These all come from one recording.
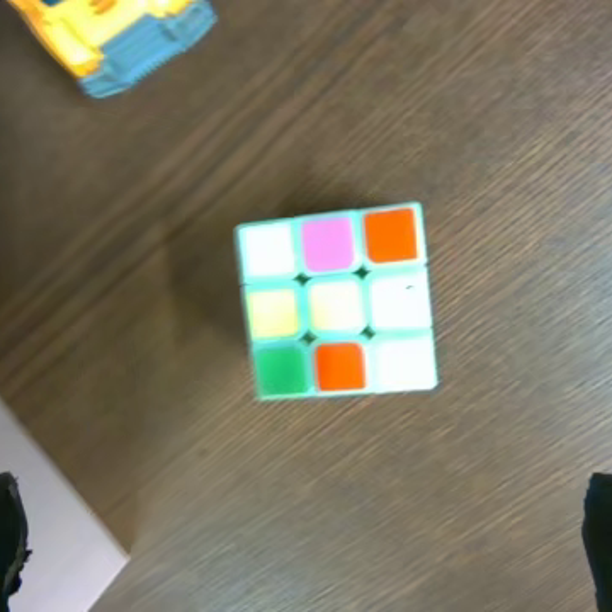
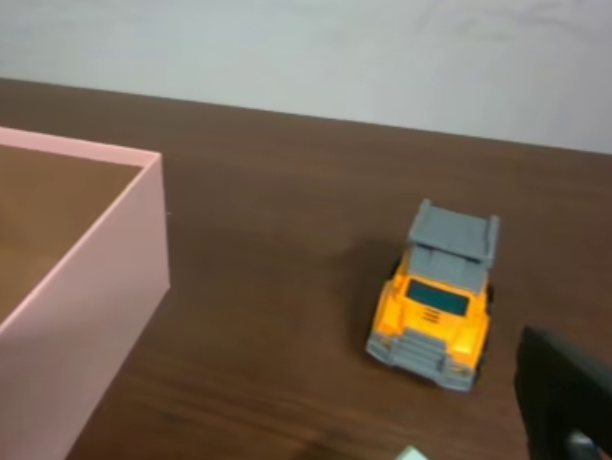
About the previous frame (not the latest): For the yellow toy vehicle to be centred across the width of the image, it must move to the right.
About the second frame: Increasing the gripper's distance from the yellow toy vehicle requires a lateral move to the left.
